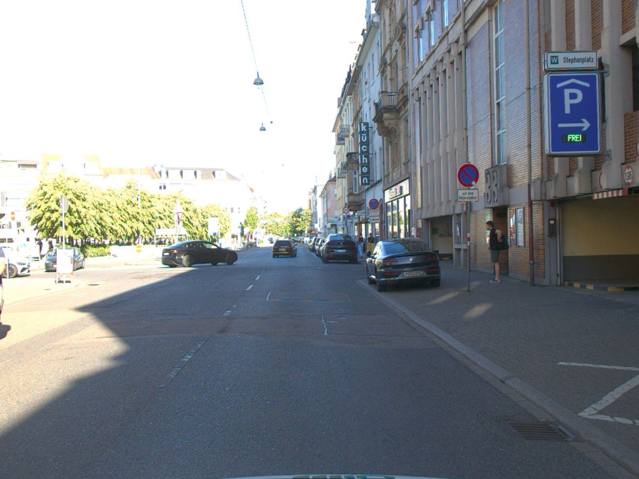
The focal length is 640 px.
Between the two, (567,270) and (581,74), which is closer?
(581,74)

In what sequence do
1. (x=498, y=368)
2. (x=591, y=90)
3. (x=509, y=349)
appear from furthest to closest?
(x=591, y=90) → (x=509, y=349) → (x=498, y=368)

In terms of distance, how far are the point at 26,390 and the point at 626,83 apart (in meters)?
12.0

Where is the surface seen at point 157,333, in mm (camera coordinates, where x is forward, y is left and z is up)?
(10609, 2672, -1488)

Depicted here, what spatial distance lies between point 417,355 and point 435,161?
21024 millimetres

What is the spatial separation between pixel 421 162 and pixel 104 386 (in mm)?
26209

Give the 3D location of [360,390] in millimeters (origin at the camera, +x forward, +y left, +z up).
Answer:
(6786, -430, -1506)

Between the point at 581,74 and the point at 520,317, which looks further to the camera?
the point at 581,74

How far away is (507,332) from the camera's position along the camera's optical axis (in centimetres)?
1018

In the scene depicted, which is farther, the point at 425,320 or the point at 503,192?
the point at 503,192

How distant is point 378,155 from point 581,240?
105 ft

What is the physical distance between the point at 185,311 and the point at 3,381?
21.4 ft

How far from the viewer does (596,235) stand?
17198 millimetres

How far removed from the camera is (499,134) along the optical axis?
2091cm

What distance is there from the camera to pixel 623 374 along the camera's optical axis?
23.0 feet

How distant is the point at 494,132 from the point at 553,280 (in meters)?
6.08

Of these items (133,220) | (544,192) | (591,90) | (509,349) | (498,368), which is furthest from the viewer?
(133,220)

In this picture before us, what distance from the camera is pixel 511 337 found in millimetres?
9881

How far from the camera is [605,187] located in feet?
43.1

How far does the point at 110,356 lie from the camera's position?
8636 millimetres

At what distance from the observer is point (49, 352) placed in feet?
30.9

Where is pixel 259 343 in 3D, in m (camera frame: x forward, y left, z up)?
(9.53, 0.89, -1.46)

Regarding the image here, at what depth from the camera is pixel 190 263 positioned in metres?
36.0
